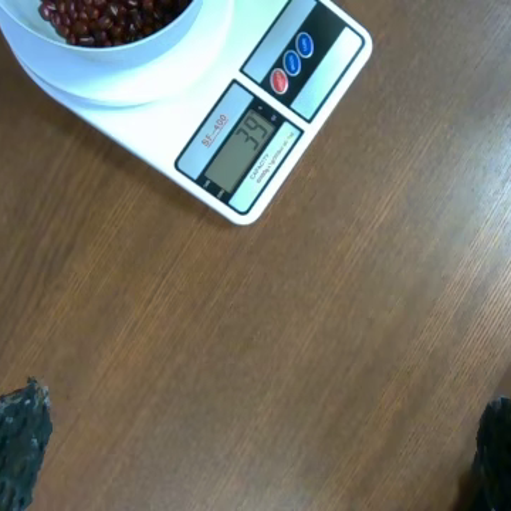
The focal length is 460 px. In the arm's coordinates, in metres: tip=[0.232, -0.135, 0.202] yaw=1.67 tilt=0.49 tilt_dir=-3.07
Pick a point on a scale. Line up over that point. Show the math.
Scale: at (216, 111)
Spot straight below the gripper: (264, 319)
Error right in the image ≈ -0.031 m
Error up in the image ≈ 0.132 m
Image right, in the arm's axes = (cos(yaw), sin(yaw)) = (cos(1.67), sin(1.67)) = (-0.099, 0.995)
Image up, in the arm's axes = (-sin(yaw), cos(yaw)) = (-0.995, -0.099)
Move = error right × image right + error up × image up = -0.031 × (-0.099, 0.995) + 0.132 × (-0.995, -0.099) = (-0.128, -0.044) m
Target = tip + move = (0.232, -0.135) + (-0.128, -0.044) = (0.104, -0.179) m
Length of the move = √((-0.128)² + (-0.044)²) = 0.135 m
Lined up before moving (within 0.02 m)? 0.135 ≥ 0.02, so no
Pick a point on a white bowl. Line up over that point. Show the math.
White bowl: at (131, 56)
Spot straight below the gripper: (264, 319)
Error right in the image ≈ -0.072 m
Error up in the image ≈ 0.145 m
Image right, in the arm's axes = (cos(yaw), sin(yaw)) = (cos(1.67), sin(1.67)) = (-0.099, 0.995)
Image up, in the arm's axes = (-sin(yaw), cos(yaw)) = (-0.995, -0.099)
Move = error right × image right + error up × image up = -0.072 × (-0.099, 0.995) + 0.145 × (-0.995, -0.099) = (-0.137, -0.086) m
Target = tip + move = (0.232, -0.135) + (-0.137, -0.086) = (0.095, -0.221) m
Length of the move = √((-0.137)² + (-0.086)²) = 0.162 m
Lined up before moving (within 0.02 m)? 0.162 ≥ 0.02, so no
